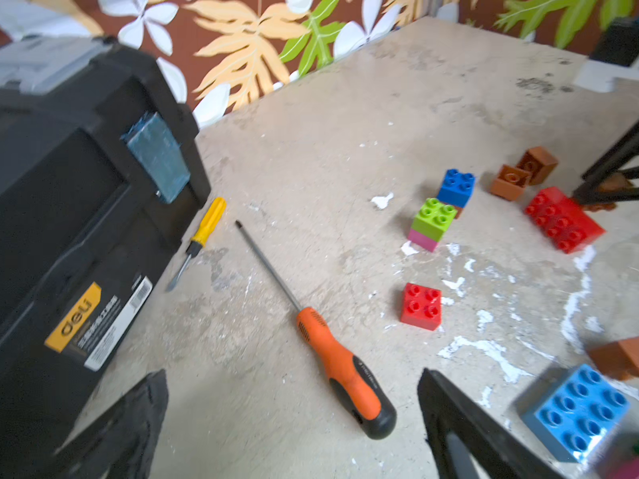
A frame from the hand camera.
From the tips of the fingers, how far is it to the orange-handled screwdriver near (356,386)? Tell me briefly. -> It measures 13.0 cm.
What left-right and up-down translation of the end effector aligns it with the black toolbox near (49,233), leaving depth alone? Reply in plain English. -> 17.1 cm to the left and 0.5 cm up, then it's aligned.
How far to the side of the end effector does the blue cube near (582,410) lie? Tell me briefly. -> Something like 20.8 cm to the right.
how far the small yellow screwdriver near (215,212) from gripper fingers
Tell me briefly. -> 28.0 cm in a straight line.
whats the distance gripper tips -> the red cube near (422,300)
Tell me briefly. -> It measures 19.7 cm.
